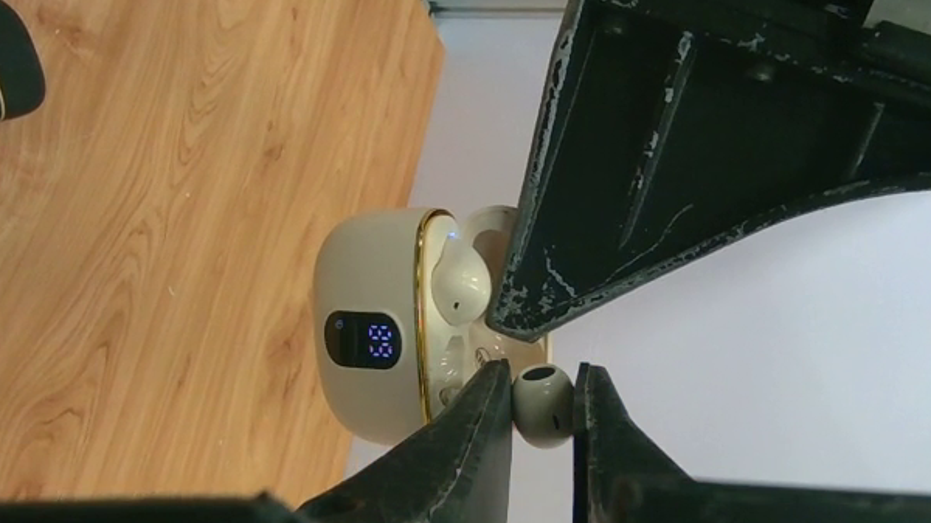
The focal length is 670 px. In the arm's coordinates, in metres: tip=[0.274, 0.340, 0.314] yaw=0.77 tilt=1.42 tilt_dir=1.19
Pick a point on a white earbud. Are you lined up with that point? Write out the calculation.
White earbud: pixel (540, 388)
Going straight down, the gripper lands: left of the image
Gap right in the image ≈ -0.011 m (measured in the arm's xy plane; from this camera angle, the point appears right of the landing spot)
Gap up in the image ≈ 0.006 m
Image right, in the arm's axes = (cos(yaw), sin(yaw)) = (cos(0.77), sin(0.77)) = (0.718, 0.696)
Image up, in the arm's axes = (-sin(yaw), cos(yaw)) = (-0.696, 0.718)
Move = gap right * image right + gap up * image up = -0.011 * (0.718, 0.696) + 0.006 * (-0.696, 0.718) = (-0.012, -0.003) m
Target = tip + move = (0.274, 0.340) + (-0.012, -0.003) = (0.262, 0.337) m
Distance to move = sqrt((-0.012)^2 + (-0.003)^2) = 0.012 m
Lined up (within 0.02 m)? 0.012 < 0.02, so yes
